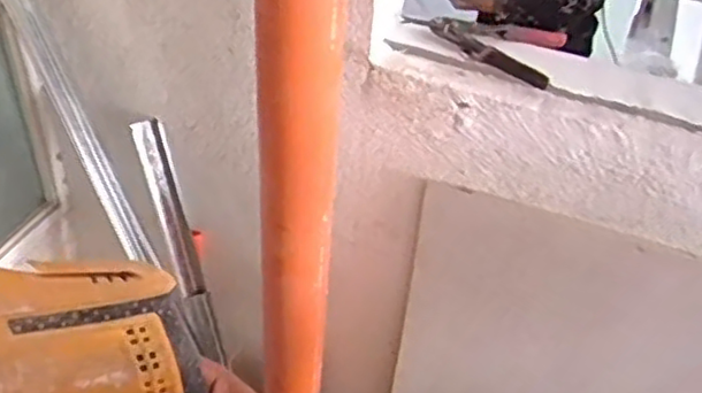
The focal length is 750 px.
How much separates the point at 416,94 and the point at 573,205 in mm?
271

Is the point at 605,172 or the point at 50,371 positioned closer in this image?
the point at 50,371

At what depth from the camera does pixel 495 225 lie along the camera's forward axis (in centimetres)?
111.4

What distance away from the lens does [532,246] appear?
1.11 meters

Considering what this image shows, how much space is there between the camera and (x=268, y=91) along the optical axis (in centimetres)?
95.5

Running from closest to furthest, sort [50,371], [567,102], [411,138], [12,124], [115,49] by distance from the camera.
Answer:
[50,371] < [567,102] < [411,138] < [115,49] < [12,124]

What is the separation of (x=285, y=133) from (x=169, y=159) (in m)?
0.43

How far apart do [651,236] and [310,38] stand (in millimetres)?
540

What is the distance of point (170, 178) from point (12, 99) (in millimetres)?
322

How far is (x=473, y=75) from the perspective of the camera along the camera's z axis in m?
1.03

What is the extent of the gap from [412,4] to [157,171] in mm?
1589

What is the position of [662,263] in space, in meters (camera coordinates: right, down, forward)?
(0.433, 0.094, 1.042)

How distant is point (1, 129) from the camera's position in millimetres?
1367

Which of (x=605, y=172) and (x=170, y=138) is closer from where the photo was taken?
(x=605, y=172)

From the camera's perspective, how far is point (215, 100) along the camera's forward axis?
4.009 feet

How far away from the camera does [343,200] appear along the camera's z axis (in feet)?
4.06

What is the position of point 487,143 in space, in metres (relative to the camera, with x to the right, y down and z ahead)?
(0.192, -0.075, 1.051)

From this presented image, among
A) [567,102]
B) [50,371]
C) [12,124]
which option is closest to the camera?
[50,371]

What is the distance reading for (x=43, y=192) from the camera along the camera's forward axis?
4.945ft

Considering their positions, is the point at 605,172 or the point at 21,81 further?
the point at 21,81

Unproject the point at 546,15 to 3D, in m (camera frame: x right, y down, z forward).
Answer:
(0.490, -0.455, 1.879)

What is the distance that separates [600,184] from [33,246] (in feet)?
3.71

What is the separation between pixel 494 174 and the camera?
3.542ft
